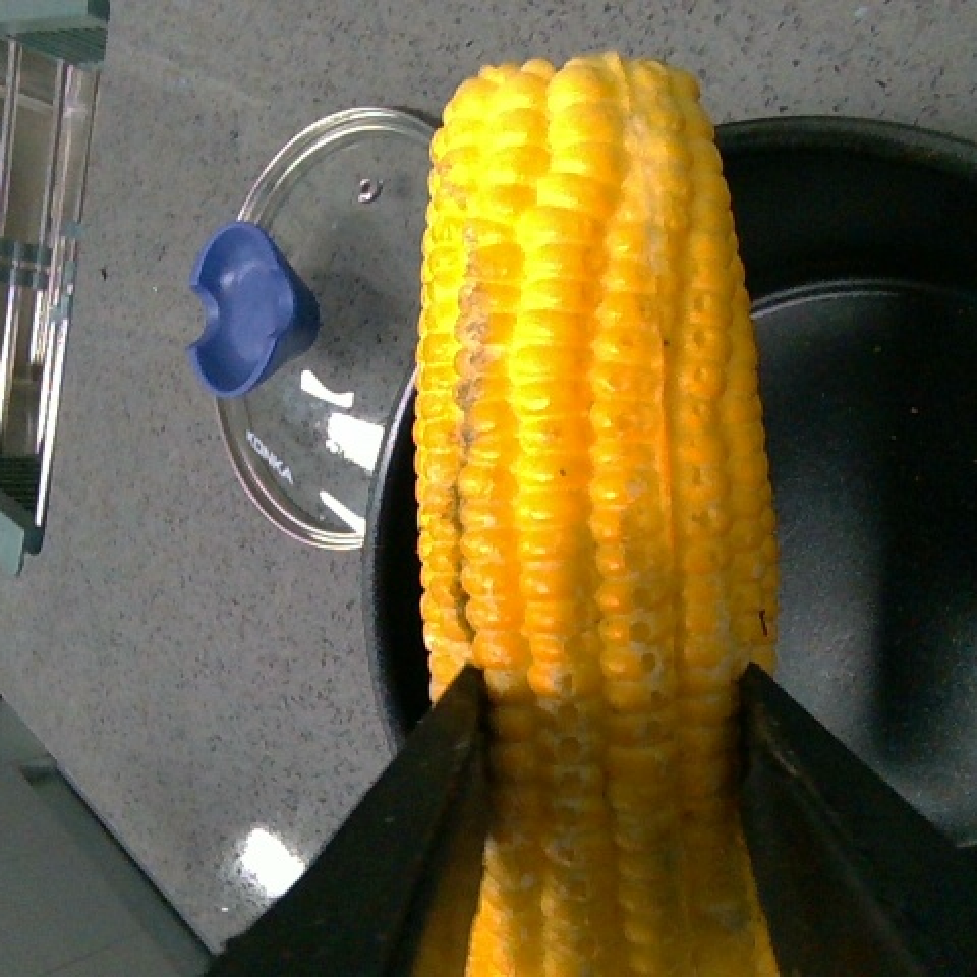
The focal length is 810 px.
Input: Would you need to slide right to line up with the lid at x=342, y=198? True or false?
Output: false
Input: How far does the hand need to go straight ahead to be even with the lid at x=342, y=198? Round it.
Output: About 0.27m along the axis.
